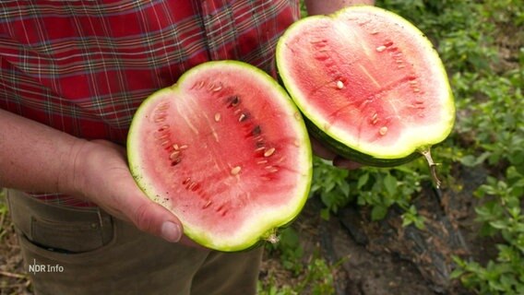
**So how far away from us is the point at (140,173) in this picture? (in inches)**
35.7 in

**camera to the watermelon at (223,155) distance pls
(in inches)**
36.9 in

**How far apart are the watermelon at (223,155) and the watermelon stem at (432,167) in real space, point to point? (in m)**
0.232 m

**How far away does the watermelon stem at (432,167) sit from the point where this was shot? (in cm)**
92.4 cm

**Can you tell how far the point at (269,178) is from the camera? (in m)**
0.938 m

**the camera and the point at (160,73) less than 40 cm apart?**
no

